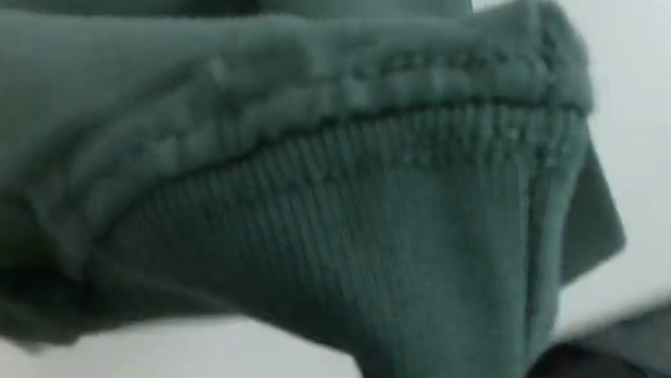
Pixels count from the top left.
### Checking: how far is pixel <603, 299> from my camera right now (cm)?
Approx. 36 cm.

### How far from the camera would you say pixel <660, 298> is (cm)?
Approx. 36 cm.

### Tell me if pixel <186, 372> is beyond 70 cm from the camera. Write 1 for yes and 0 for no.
0

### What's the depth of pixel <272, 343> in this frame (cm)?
Approx. 34 cm.

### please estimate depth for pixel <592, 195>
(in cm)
Approx. 35 cm.

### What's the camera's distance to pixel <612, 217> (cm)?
Approx. 36 cm.

